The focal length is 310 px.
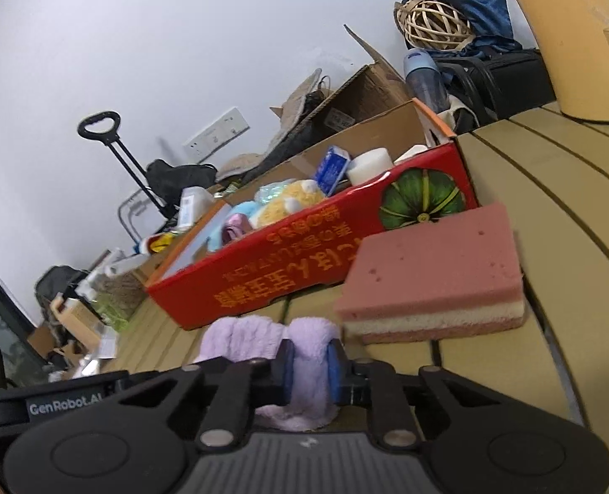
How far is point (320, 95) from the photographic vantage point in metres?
0.666

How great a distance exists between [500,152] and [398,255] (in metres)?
0.211

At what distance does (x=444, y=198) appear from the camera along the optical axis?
18.4 centimetres

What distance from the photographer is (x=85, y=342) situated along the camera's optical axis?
0.551 m

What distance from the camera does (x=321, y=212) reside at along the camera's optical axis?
20.9cm

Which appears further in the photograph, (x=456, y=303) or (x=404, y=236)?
(x=404, y=236)

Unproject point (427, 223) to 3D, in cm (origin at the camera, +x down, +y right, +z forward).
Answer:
(-1.5, 7.6, 18.2)

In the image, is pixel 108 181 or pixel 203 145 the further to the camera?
pixel 108 181

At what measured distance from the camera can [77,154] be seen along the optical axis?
112.4 cm

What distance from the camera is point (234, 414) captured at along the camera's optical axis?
0.206 ft

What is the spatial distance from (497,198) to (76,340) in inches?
43.98

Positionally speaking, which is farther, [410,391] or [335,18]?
[335,18]

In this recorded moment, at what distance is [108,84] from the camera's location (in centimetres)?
94.5

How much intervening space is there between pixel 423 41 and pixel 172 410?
34.70 inches

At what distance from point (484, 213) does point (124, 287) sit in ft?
2.146

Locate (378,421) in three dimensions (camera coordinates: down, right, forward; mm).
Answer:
(40, 17, 62)

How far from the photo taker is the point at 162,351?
33.9cm

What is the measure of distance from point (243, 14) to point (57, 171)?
3.847 feet

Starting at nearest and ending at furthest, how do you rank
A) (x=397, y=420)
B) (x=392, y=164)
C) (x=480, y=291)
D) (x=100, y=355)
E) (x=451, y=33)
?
(x=397, y=420)
(x=480, y=291)
(x=392, y=164)
(x=100, y=355)
(x=451, y=33)

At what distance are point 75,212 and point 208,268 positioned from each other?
1.515m

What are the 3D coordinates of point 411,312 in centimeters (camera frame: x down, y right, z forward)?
(3.2, 5.3, 14.6)

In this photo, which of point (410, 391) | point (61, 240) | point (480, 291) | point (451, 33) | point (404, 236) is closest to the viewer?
point (410, 391)

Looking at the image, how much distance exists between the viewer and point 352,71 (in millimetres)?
783
